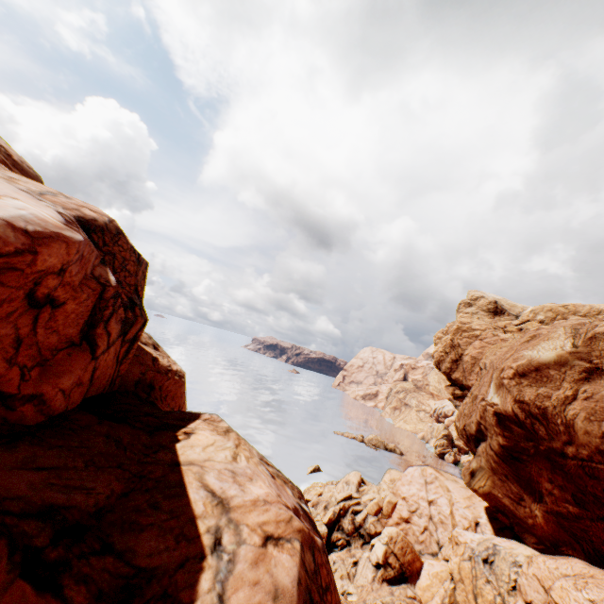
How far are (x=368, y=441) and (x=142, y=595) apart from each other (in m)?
77.3

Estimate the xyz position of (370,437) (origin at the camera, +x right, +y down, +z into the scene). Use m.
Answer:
(17.16, 33.97, 75.75)

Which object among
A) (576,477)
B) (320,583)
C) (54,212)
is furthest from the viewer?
(576,477)

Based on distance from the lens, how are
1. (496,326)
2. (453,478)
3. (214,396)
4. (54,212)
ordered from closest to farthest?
(54,212), (453,478), (496,326), (214,396)

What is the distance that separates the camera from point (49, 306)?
352 inches

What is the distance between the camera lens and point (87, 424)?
9.85 m

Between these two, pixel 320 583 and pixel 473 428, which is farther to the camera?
pixel 473 428

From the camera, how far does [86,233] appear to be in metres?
12.9

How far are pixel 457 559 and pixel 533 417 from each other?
558 inches

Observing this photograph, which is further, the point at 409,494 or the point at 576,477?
the point at 409,494

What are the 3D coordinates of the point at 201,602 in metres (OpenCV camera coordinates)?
(-2.11, 6.32, 6.35)

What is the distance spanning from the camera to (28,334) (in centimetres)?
855

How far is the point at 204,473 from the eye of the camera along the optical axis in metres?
9.42

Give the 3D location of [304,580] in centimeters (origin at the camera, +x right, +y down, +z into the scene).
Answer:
(6, 720, 780)

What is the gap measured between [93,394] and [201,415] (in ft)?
14.9

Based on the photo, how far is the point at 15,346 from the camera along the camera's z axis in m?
8.16

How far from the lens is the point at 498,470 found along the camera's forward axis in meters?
22.0

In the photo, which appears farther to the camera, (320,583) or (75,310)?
(75,310)

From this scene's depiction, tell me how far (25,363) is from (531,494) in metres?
28.1

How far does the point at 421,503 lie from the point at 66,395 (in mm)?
33826

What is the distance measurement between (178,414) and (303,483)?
39476mm

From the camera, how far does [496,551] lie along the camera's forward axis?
70.7 ft

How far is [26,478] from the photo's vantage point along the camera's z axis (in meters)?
6.62
